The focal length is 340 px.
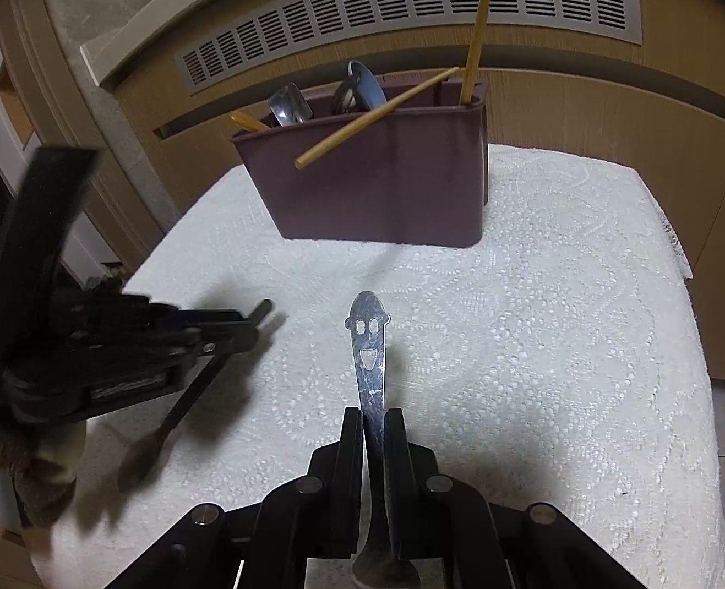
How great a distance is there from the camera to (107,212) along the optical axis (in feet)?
1.654

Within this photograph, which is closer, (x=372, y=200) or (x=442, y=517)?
(x=442, y=517)

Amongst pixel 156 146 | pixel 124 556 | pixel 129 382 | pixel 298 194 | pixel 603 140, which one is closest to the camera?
pixel 129 382

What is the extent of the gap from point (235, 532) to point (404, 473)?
0.047 meters

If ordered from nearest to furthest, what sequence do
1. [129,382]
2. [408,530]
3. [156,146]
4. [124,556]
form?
[408,530]
[129,382]
[124,556]
[156,146]

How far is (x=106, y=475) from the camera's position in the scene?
172 mm

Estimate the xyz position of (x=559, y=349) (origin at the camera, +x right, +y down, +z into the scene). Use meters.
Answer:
(0.108, 0.028, 0.161)

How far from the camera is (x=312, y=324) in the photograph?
219mm

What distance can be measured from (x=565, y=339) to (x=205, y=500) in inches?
8.83

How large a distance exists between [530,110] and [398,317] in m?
0.283

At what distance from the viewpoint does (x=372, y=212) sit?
0.239m

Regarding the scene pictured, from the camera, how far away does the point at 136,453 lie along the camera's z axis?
0.180 metres

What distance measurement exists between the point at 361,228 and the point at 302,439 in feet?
0.518

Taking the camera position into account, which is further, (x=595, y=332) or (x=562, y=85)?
(x=562, y=85)

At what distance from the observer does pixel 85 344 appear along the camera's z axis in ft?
0.339

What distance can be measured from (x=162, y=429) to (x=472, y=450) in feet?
0.649

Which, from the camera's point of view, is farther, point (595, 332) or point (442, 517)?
point (595, 332)

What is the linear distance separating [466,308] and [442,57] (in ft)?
0.940

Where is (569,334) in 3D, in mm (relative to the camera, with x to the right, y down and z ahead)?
(117, 20, 165)

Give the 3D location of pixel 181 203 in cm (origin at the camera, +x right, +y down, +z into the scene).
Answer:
(-38.0, -19.9, 62.4)

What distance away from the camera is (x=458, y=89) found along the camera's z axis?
21.0cm

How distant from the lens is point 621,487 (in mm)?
102

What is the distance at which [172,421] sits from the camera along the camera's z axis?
0.630ft
